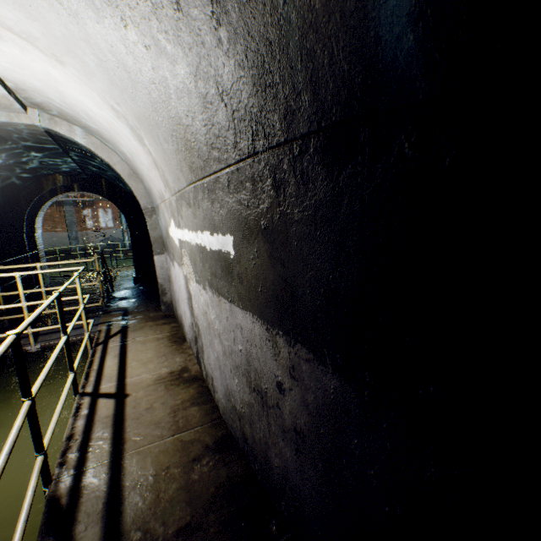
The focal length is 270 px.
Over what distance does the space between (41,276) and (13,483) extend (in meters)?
3.51

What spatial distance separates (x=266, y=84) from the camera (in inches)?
39.6

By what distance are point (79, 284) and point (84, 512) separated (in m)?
3.09

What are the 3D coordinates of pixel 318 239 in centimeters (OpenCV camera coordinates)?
(19, -12, 108)

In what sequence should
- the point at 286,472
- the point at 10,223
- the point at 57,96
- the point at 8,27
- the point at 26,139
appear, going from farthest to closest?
1. the point at 10,223
2. the point at 26,139
3. the point at 57,96
4. the point at 8,27
5. the point at 286,472

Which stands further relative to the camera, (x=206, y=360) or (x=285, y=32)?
(x=206, y=360)

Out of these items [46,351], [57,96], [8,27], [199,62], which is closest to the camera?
[199,62]

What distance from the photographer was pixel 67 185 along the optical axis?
10.4 meters

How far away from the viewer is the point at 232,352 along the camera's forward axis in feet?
7.24

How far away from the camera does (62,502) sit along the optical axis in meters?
1.95

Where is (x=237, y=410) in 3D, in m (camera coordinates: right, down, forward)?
(-0.28, 1.18, 2.29)

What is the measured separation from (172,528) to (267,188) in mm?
2208

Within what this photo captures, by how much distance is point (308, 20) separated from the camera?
0.78 m

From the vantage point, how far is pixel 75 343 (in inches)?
269

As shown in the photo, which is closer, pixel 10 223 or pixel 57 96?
pixel 57 96

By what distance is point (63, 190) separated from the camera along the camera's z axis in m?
10.4

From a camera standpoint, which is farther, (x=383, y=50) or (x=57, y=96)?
(x=57, y=96)

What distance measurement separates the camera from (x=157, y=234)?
562 cm

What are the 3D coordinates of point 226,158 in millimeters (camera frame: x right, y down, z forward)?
(-245, -618, 1492)

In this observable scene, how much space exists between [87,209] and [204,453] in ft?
86.8

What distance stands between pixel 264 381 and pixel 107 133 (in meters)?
4.34

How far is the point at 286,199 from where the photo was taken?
3.82ft

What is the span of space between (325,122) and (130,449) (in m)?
2.92
